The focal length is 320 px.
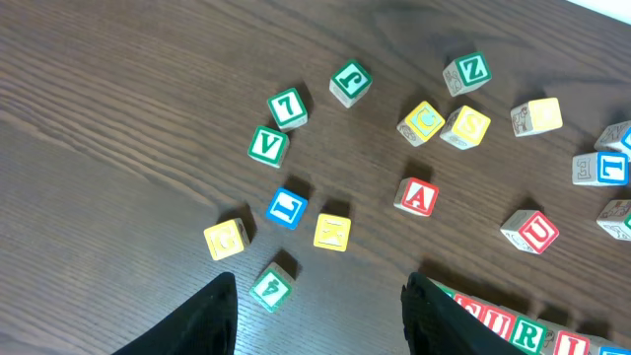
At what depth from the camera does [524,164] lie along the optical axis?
1.096 feet

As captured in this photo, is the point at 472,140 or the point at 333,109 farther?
the point at 333,109

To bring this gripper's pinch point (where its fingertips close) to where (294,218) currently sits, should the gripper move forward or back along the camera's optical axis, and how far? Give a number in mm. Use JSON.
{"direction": "forward", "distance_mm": 200}

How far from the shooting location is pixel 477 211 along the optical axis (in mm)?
329

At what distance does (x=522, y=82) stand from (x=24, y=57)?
529 millimetres

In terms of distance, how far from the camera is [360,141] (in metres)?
0.333

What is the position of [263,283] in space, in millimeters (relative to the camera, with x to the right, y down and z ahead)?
(-49, 96, 291)

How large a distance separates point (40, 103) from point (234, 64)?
20.5 cm

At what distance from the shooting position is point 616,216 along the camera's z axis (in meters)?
0.311

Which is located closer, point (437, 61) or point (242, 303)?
point (242, 303)

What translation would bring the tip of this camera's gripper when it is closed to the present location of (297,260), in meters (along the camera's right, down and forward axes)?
(-0.020, 0.050, 0.227)

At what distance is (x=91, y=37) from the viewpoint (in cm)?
33.7

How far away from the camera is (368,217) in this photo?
0.327 m

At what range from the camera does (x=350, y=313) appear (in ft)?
1.048

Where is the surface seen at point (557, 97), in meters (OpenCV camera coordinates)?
(0.258, -0.087, 0.340)

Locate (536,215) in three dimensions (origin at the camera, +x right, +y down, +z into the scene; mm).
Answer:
(207, 36, 300)

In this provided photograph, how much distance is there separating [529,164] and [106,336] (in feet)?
1.526

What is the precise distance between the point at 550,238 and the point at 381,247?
0.158 m

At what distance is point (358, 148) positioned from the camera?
0.332 metres

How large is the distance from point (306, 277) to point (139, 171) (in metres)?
0.202

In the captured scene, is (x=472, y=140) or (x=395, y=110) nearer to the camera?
(x=472, y=140)

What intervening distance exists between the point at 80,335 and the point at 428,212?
36.0cm

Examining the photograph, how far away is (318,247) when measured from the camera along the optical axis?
32.4 cm

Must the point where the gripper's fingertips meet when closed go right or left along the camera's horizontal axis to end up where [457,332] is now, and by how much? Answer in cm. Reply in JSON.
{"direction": "right", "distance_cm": 2.8}

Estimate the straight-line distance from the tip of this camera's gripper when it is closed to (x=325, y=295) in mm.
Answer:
240
